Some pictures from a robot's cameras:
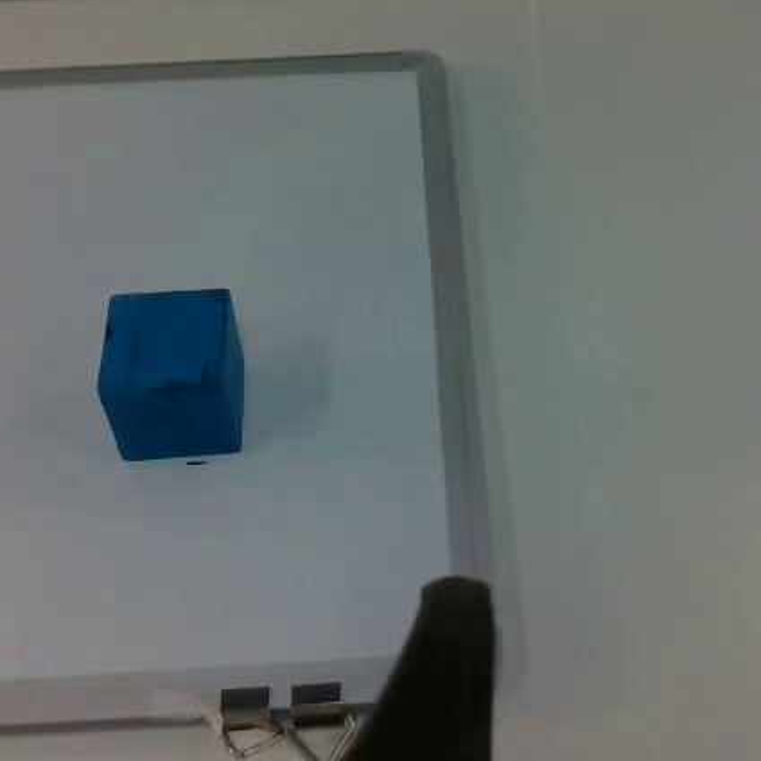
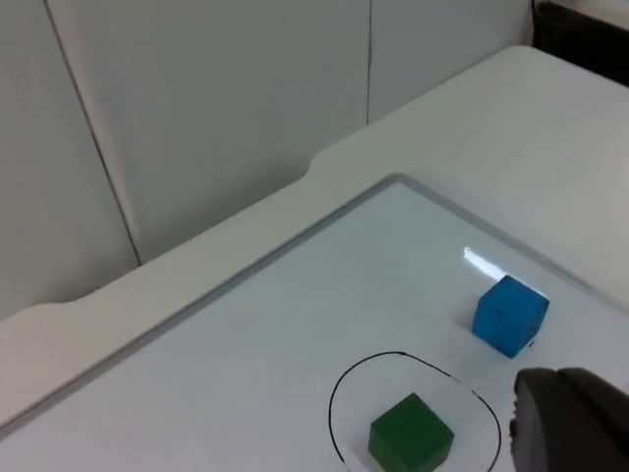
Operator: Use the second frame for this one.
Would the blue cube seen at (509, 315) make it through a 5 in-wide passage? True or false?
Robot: true
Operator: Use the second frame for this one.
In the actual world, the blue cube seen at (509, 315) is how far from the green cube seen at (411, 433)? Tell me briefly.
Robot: I get 6.3 in.
